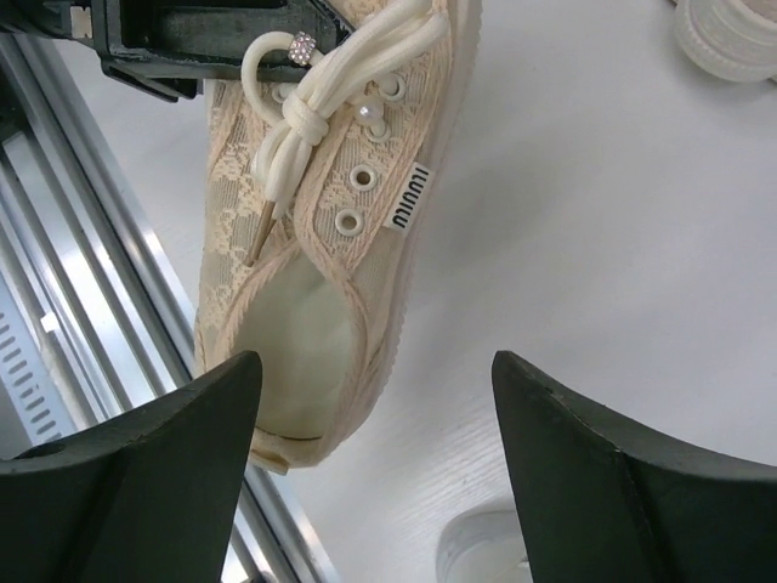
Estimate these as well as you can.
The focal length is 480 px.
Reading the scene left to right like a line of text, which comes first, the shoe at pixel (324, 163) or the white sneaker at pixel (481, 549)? the shoe
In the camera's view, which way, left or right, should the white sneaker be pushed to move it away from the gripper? right
